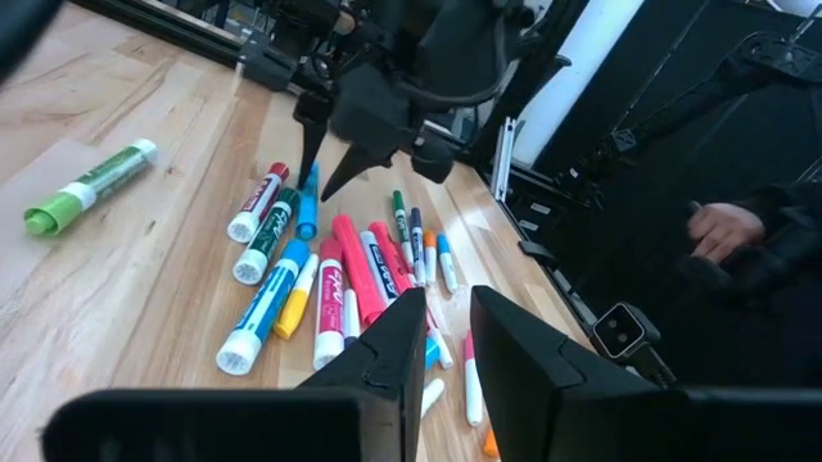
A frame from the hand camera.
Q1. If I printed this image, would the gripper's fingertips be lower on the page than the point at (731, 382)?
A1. no

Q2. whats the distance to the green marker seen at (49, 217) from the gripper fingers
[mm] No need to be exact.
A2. 247mm

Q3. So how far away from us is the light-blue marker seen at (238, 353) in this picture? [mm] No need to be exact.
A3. 213mm

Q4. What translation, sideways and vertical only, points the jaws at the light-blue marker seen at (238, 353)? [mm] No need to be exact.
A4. 101mm to the left, 75mm down

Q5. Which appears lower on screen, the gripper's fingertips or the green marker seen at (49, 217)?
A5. the gripper's fingertips

